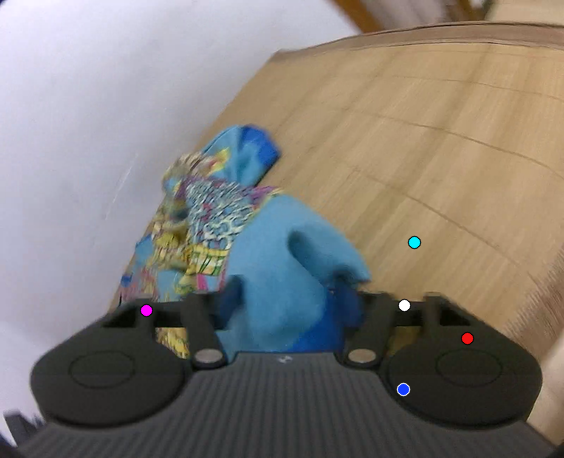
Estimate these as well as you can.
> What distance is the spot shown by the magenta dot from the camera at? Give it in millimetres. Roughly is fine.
about 81 mm
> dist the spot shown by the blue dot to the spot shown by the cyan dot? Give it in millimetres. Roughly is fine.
about 118 mm
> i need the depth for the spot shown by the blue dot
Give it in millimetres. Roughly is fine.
about 47 mm
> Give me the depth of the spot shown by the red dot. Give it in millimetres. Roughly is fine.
about 59 mm
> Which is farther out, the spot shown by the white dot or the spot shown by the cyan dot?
the spot shown by the cyan dot
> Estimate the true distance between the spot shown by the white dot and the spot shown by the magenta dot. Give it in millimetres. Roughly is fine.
about 94 mm
